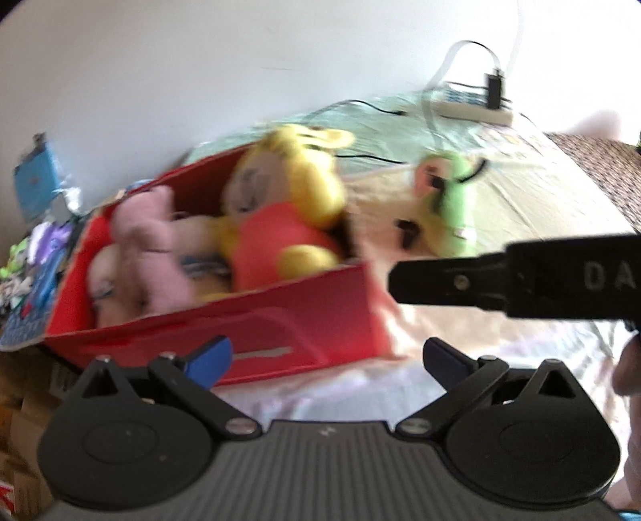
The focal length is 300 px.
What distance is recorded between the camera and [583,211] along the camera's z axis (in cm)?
30.8

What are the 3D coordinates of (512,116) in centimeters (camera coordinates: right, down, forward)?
(35.4, -29.6, 44.7)

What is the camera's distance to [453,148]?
1.443 feet

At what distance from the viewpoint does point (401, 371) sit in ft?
0.79

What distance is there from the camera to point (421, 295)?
0.10 meters

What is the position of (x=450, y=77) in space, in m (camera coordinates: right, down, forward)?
(0.297, -0.468, 0.583)

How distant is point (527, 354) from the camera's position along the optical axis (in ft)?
0.73

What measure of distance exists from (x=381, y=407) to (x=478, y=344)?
10.3 cm

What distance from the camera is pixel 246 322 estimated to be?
0.586 ft

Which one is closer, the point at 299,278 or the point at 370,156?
the point at 299,278

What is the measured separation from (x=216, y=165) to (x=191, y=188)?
0.04m

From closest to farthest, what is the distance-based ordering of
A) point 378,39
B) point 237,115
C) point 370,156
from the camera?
point 370,156 < point 378,39 < point 237,115

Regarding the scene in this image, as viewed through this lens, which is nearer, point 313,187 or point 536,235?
point 313,187

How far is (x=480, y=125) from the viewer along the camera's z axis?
1.573 ft

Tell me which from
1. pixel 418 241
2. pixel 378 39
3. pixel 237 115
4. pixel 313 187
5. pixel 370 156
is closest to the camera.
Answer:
pixel 313 187

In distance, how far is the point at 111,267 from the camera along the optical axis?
0.24 m

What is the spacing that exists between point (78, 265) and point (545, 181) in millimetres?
626

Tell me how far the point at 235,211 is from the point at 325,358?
145 millimetres

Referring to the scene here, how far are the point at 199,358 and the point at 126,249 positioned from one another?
0.612ft

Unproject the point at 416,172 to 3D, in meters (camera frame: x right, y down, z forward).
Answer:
(0.099, -0.109, 0.321)

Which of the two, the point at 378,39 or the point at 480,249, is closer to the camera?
the point at 480,249

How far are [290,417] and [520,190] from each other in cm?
40.6

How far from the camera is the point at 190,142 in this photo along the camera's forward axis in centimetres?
64.4
